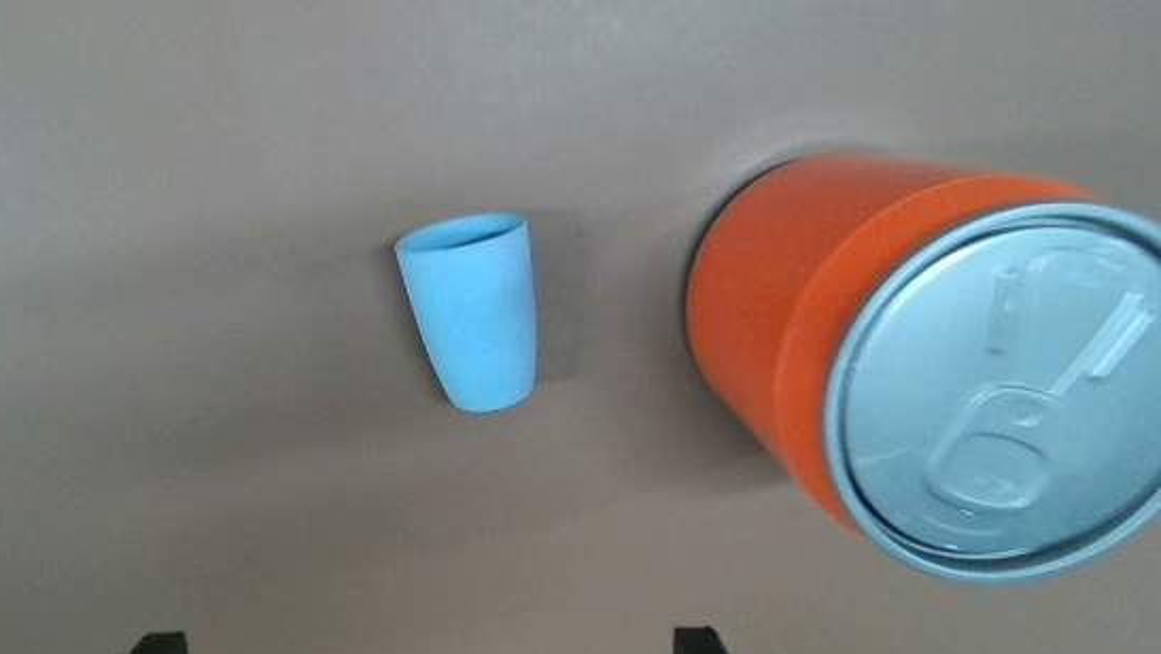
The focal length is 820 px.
Prompt: Reading the picture upward from its lower edge, which comes last, the light-blue cup or the grey pull-tab lid?
Response: The light-blue cup.

Prompt: In which direction, rightward or leftward from the camera, would a sideways sweep of the light-blue cup bring it into contact with the grey pull-tab lid?
Response: Rightward.

Prompt: Mirror the photo across its vertical centre line. From the light-blue cup, which way is the grey pull-tab lid now, left or right?
Response: Left.

